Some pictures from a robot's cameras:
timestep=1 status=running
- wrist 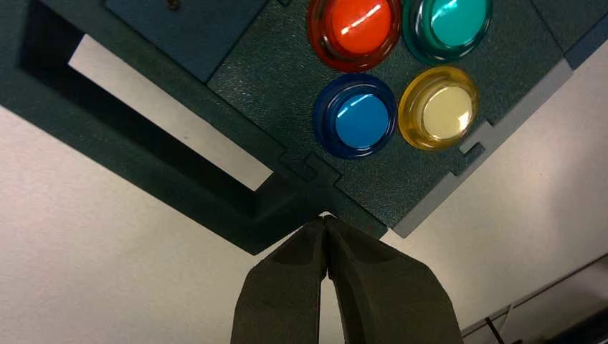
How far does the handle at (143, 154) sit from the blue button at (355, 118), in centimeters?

7.7 cm.

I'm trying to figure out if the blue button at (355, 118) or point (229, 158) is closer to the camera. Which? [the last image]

The blue button at (355, 118).

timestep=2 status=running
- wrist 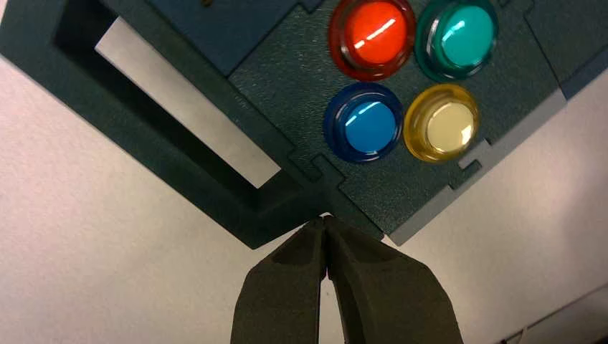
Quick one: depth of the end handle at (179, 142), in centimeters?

11.9 cm.

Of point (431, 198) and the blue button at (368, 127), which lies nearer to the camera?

The blue button at (368, 127).

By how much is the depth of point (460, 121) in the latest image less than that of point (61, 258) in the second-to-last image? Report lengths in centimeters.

10.3 cm.

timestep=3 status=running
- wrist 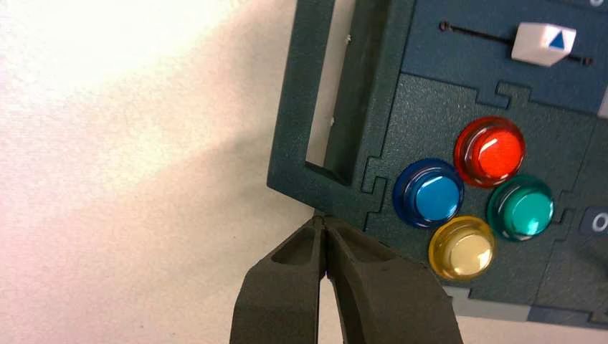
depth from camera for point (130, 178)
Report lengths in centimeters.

21.3 cm.

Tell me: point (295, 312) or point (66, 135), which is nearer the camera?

Point (295, 312).

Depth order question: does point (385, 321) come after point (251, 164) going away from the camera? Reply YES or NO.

NO.

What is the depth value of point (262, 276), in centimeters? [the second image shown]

8.1 cm.

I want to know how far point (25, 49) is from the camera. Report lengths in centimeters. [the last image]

19.3 cm.

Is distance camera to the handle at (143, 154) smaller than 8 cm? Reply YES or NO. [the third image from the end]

NO.

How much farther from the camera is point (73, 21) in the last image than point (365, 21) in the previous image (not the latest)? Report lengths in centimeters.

9.2 cm.

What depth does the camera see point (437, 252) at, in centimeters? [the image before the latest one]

26.7 cm.

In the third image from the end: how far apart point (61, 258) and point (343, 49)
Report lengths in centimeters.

24.5 cm.

